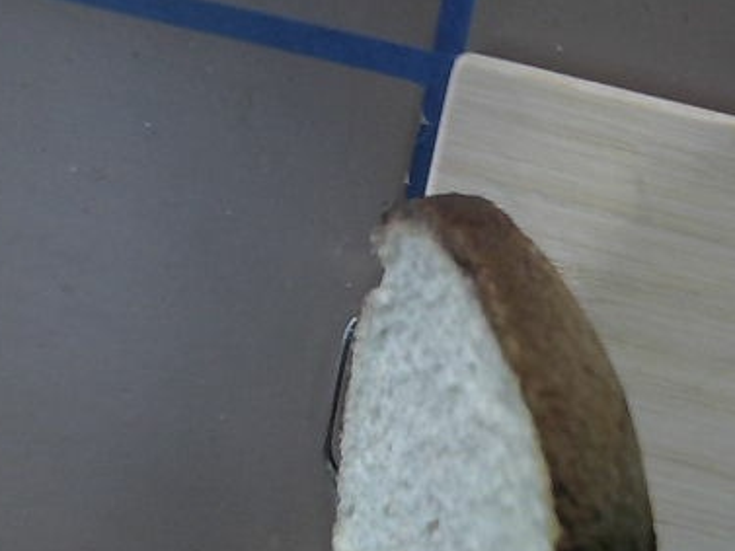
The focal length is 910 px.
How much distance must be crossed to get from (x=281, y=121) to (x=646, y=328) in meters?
0.135

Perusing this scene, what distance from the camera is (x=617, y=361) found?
285 mm

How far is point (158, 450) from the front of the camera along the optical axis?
34.7cm

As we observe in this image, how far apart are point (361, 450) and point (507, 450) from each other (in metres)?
0.051

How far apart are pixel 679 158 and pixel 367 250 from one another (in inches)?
4.14

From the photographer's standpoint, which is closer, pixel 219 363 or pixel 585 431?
pixel 585 431

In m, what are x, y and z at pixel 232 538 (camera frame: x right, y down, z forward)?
(-0.052, 0.102, 0.351)

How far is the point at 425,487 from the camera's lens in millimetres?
154

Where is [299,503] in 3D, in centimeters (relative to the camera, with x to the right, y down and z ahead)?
(-2.6, 8.6, 34.0)

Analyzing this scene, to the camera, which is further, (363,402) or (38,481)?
(38,481)

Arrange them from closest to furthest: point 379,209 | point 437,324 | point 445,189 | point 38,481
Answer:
point 437,324 → point 445,189 → point 379,209 → point 38,481

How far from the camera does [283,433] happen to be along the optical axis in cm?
33.3

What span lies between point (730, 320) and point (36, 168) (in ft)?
0.782

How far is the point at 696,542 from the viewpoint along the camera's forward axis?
0.296 meters

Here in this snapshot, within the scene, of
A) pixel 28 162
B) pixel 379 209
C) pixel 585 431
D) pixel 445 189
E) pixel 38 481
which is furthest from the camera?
pixel 38 481

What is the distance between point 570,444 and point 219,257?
0.689 ft

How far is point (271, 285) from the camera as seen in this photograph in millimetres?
318

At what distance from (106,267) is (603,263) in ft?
0.571

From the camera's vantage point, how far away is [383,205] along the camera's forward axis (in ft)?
0.989

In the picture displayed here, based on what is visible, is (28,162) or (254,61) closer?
(254,61)

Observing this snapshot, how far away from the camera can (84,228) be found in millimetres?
329

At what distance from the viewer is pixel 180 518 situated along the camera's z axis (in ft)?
1.160

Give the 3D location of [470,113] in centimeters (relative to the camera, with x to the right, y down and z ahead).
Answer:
(3.1, -4.9, 27.4)
